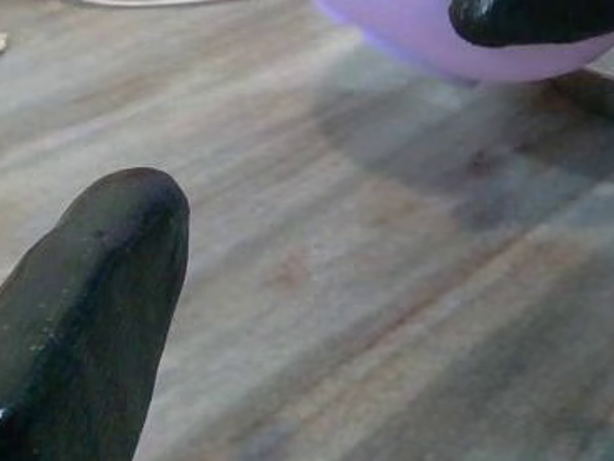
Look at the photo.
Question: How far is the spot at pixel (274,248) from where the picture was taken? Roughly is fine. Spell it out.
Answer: Twenty-two centimetres

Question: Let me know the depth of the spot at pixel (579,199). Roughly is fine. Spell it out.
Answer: Twenty-two centimetres

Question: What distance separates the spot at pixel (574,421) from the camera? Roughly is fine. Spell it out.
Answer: Sixteen centimetres

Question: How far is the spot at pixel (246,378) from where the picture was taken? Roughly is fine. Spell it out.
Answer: Eighteen centimetres

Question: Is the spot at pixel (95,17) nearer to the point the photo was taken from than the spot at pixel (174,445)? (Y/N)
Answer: N

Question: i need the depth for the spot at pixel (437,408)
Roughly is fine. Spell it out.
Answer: Seventeen centimetres

